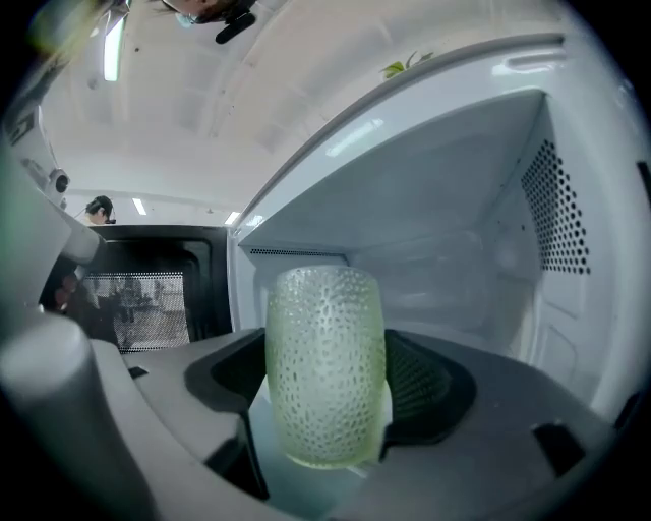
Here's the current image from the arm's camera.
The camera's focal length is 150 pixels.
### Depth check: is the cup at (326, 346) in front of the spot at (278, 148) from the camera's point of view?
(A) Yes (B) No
(A) Yes

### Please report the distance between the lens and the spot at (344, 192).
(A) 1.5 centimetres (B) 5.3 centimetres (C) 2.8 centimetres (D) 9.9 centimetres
(D) 9.9 centimetres

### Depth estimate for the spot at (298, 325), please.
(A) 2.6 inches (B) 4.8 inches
(A) 2.6 inches

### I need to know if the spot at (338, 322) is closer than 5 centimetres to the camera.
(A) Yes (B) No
(B) No

